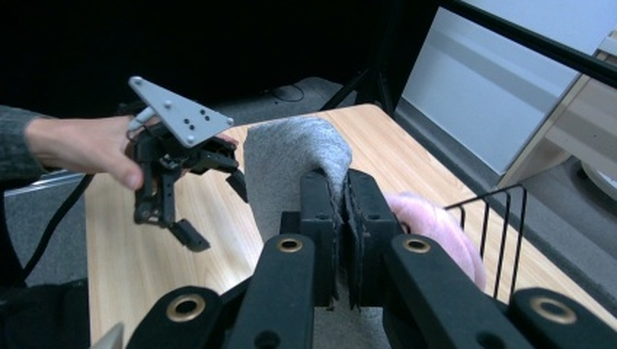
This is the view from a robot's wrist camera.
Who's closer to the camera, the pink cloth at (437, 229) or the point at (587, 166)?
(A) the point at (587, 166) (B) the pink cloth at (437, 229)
(B) the pink cloth at (437, 229)
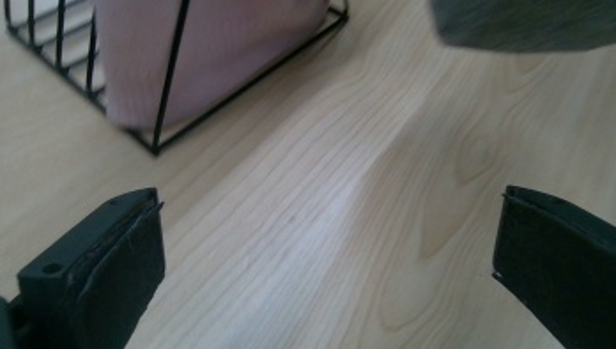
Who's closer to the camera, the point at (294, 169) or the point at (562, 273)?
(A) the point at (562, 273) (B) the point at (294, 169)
(A) the point at (562, 273)
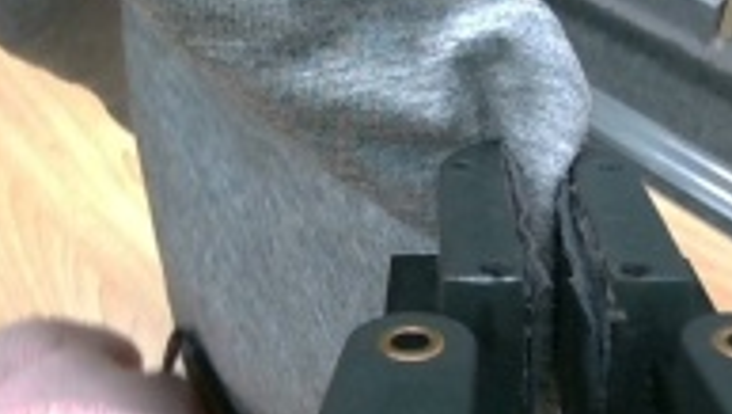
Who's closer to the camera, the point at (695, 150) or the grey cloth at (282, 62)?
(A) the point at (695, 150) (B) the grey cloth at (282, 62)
(B) the grey cloth at (282, 62)
